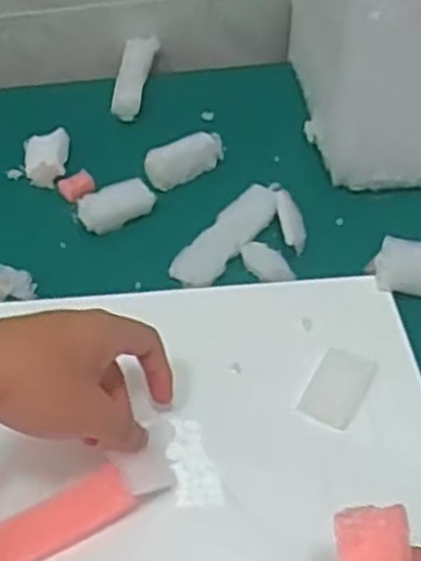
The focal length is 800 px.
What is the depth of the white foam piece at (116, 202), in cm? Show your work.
Endpoints: (80, 222), (152, 191)
Real size ≈ 5.8 cm
Size in the image = √((152 - 80)² + (222 - 191)²) = 78 px
Depth = focal length × real size / size in the image = 800 × 5.8 / 78 = 59.5 cm
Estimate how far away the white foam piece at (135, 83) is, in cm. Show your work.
Endpoints: (145, 37), (119, 120)
Real size ≈ 7.8 cm
Size in the image = √((145 - 119)² + (120 - 37)²) = 87 px
Depth = focal length × real size / size in the image = 800 × 7.8 / 87 = 71.7 cm
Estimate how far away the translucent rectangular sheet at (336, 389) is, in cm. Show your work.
Endpoints: (355, 354), (320, 422)
Real size ≈ 4.5 cm
Size in the image = √((355 - 320)² + (422 - 354)²) = 76 px
Depth = focal length × real size / size in the image = 800 × 4.5 / 76 = 47.4 cm
